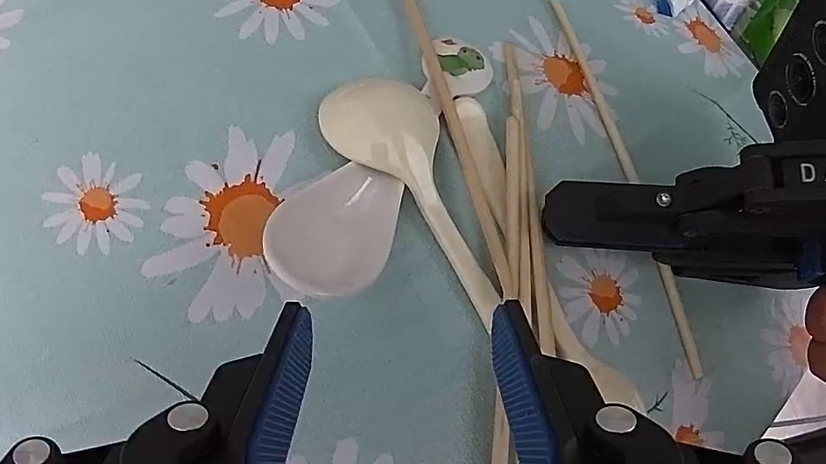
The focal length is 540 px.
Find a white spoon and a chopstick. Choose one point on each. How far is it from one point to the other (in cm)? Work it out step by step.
White spoon: pixel (327, 242), depth ~ 15.9 cm
Chopstick: pixel (604, 112), depth ~ 23.8 cm
Offset in the image plane ~ 12.6 cm
Depth offset = 23.8 - 15.9 = 7.9 cm
Straight-line distance = sqrt(offset in the image plane**2 + depth offset**2) = sqrt(12.6**2 + 7.9**2) = 14.9 cm
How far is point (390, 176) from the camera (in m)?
0.185
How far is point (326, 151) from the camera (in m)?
0.193
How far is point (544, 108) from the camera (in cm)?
23.0
